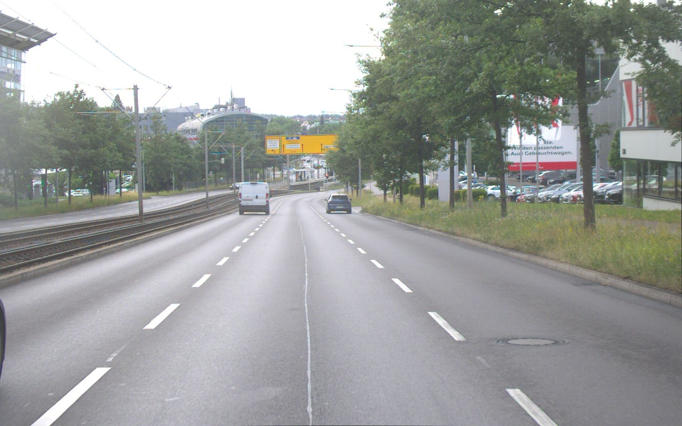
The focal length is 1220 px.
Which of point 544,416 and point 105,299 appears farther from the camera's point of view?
point 105,299

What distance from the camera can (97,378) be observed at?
9.87 metres

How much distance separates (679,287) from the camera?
16.8 meters

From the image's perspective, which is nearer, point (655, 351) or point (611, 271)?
point (655, 351)

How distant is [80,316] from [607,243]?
44.4 ft

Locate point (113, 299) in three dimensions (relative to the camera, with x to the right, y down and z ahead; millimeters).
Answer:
(-3140, 1261, 16987)

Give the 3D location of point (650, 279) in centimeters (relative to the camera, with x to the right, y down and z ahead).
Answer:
(468, 106, 1826)

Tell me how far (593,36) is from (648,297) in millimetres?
10259

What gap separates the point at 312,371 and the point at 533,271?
13365 mm

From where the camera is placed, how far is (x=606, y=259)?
71.5ft

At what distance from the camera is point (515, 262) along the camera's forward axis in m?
25.5

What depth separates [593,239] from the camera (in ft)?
83.2

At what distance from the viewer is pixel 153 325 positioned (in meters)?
13.8

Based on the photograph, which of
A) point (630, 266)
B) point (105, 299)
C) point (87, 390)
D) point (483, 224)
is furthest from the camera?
point (483, 224)

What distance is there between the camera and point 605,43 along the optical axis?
2582 centimetres

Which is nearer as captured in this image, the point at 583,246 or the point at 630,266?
the point at 630,266

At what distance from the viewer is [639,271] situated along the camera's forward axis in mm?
19391

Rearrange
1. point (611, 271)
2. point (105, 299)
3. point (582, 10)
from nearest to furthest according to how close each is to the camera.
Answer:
point (105, 299) → point (611, 271) → point (582, 10)

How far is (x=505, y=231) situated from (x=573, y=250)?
9.16 meters

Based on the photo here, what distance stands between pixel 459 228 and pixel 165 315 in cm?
2772

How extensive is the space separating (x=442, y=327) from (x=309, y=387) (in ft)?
14.2

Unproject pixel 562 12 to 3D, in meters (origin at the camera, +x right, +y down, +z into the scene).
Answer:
(4.88, -4.25, 26.61)

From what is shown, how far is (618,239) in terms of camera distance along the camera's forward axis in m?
25.2
